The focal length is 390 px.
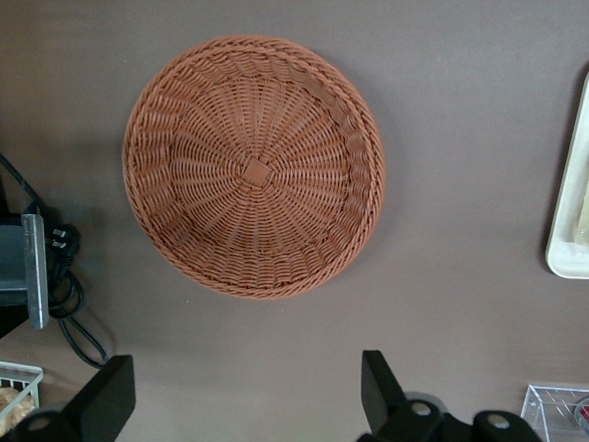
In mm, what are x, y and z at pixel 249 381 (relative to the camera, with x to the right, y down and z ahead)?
(-67, 240, 585)

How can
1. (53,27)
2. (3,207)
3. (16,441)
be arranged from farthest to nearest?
1. (3,207)
2. (53,27)
3. (16,441)

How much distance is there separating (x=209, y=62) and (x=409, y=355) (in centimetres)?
45.4

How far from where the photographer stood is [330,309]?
1.747 ft

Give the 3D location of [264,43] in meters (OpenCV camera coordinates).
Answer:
(-0.030, -0.175, 0.385)

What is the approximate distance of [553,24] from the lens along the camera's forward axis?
1.314 ft

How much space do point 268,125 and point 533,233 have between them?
0.35 meters

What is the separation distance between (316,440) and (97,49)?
0.62 metres

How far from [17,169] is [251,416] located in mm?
483

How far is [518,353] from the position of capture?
524 millimetres

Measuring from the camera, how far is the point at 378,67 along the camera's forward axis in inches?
16.97

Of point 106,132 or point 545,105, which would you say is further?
point 106,132

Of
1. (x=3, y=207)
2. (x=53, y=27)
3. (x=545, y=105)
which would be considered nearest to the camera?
(x=545, y=105)

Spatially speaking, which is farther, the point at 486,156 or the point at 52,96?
the point at 52,96

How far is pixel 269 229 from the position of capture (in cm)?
49.2

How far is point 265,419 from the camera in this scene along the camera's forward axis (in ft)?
1.98

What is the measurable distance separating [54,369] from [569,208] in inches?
30.03

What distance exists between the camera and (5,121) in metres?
0.50

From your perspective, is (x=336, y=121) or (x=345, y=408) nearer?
(x=336, y=121)

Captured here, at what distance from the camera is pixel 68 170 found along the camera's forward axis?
0.51 m

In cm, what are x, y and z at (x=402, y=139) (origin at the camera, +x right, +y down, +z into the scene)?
(12.7, -9.6, 45.2)

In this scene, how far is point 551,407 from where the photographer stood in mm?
544

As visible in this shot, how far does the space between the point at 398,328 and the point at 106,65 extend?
497 mm
